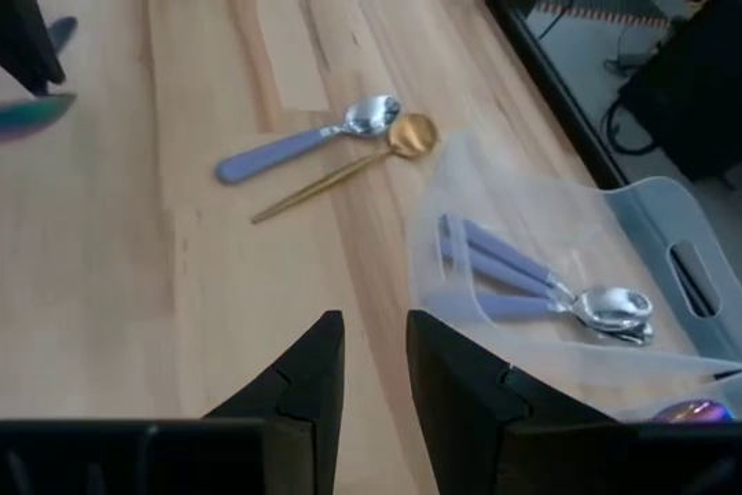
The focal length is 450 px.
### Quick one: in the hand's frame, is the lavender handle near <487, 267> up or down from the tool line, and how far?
Down 6.6 centimetres

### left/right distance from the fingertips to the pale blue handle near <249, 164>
Left 7.3 centimetres

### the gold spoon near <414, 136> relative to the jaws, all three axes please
Right 4.8 centimetres, up 1.5 centimetres, forward 27.0 centimetres

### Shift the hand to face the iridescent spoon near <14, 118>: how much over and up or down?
Left 21.3 centimetres, up 3.6 centimetres

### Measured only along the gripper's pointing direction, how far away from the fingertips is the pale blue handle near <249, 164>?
21.0 centimetres

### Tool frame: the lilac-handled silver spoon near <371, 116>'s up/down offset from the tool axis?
Up 3.1 centimetres

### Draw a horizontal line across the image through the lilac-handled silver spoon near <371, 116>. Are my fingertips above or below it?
Below

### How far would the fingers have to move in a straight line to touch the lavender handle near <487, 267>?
22.5 centimetres

